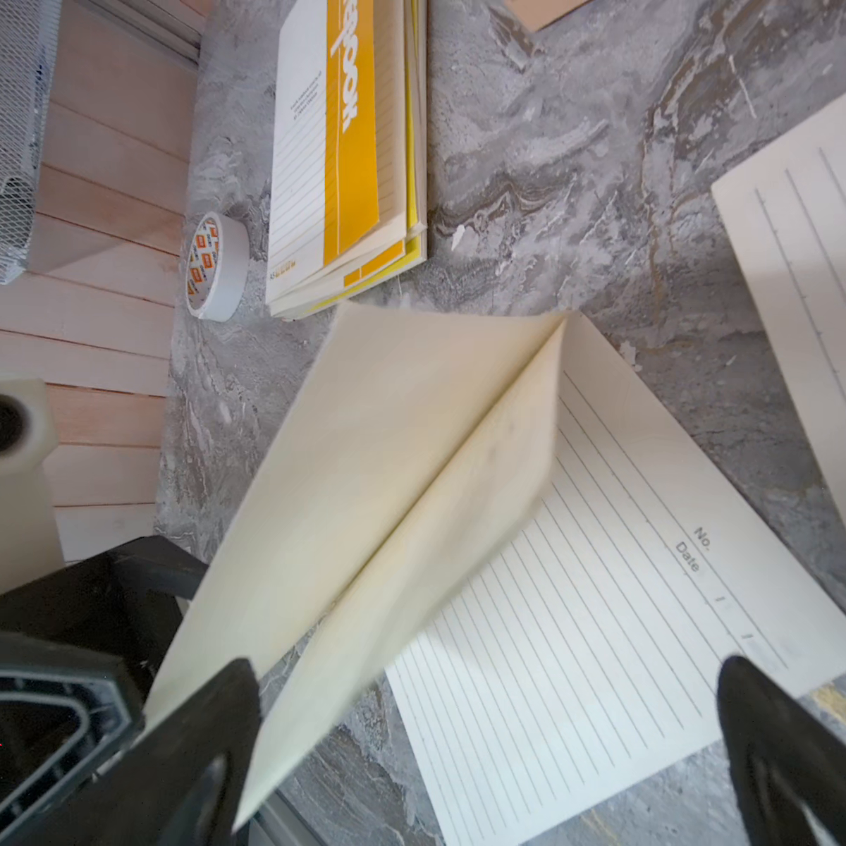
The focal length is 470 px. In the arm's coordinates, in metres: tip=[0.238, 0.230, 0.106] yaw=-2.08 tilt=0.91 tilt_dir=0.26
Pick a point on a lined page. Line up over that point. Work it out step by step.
Lined page: at (610, 588)
Going straight down, the gripper lands at: (676, 605)
Error right in the image: about -0.025 m
Error up in the image: about 0.002 m
Image right, in the arm's axes = (cos(yaw), sin(yaw)) = (cos(-2.08), sin(-2.08)) = (-0.487, -0.873)
Image up, in the arm's axes = (-sin(yaw), cos(yaw)) = (0.873, -0.487)
Move = error right * image right + error up * image up = -0.025 * (-0.487, -0.873) + 0.002 * (0.873, -0.487) = (0.014, 0.021) m
New position = tip + move = (0.238, 0.230) + (0.014, 0.021) = (0.252, 0.251) m
Distance to move = sqrt(0.014^2 + 0.021^2) = 0.025 m
Lined up already (within 0.02 m)? 0.025 >= 0.02, so no
